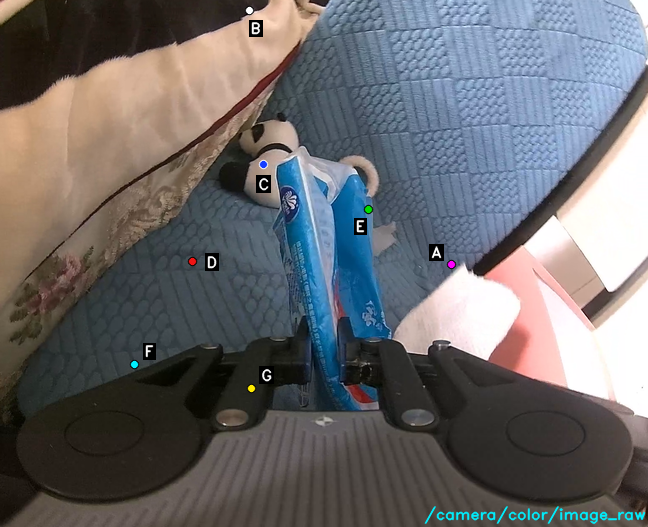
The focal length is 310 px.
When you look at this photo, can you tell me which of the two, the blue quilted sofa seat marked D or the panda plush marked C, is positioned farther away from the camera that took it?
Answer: panda plush
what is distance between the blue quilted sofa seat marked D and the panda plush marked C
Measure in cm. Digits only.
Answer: 12.1
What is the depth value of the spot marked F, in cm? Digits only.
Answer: 16.6
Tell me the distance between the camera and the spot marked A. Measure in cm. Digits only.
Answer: 42.2
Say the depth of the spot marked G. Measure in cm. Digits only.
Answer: 7.2
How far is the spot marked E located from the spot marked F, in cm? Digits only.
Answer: 17.8
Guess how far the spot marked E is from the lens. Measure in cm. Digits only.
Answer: 18.6
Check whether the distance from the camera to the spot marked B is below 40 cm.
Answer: Yes
